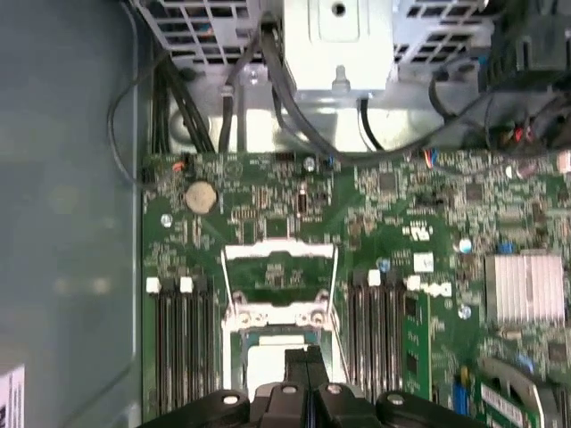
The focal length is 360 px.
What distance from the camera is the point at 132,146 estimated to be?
22.4 cm

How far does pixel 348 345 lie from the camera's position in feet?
0.746

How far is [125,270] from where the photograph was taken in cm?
21.2

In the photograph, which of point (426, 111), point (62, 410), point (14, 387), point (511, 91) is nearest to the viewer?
point (14, 387)

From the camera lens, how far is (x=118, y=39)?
0.674ft

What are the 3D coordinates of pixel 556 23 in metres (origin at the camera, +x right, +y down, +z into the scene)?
(0.126, -0.090, 0.162)

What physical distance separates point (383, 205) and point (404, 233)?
23 mm

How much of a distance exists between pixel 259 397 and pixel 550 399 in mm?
147

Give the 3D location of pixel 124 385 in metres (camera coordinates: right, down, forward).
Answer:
(-0.094, 0.099, 0.207)

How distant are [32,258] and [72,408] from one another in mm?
74

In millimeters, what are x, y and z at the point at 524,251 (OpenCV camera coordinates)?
(159, 22, 232)

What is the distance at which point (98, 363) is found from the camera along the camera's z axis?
17.9cm

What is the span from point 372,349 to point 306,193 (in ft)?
0.356

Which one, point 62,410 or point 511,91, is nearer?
point 62,410

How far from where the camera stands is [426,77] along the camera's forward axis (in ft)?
0.832

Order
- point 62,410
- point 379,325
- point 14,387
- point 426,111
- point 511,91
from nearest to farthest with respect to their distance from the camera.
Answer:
point 14,387 → point 62,410 → point 511,91 → point 379,325 → point 426,111

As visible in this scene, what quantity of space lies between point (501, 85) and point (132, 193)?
0.219 meters

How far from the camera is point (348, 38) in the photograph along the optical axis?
0.155 metres

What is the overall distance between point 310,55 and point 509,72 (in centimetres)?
9.9

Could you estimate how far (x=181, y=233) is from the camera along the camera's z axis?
23.2 centimetres

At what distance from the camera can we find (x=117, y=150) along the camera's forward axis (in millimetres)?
195

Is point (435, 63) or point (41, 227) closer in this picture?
point (41, 227)
